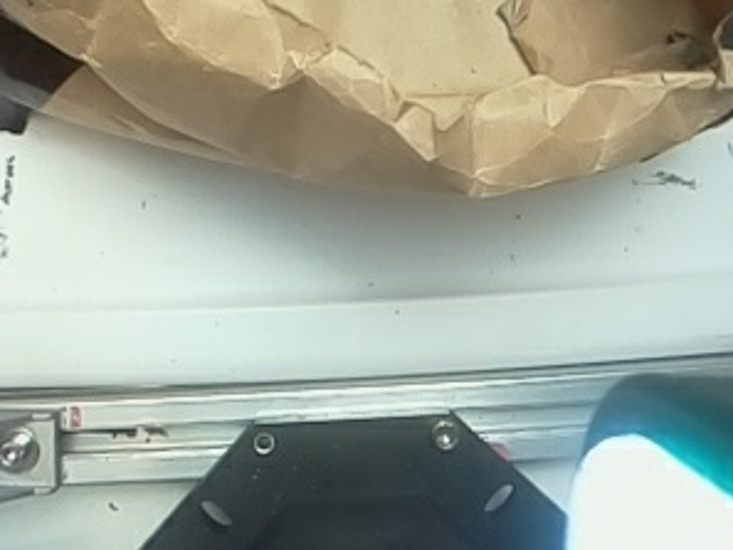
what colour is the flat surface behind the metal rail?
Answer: it's white.
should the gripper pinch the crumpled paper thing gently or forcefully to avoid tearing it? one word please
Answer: gently
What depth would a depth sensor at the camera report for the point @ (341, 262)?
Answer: 294 mm
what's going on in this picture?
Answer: a crumpled brown paper item sits on a white surface, with a metal rail, a black bracket-like part and a shiny dark teal object along the bottom.
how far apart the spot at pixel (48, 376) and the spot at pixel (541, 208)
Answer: 187 mm
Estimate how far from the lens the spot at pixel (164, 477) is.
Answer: 298 mm
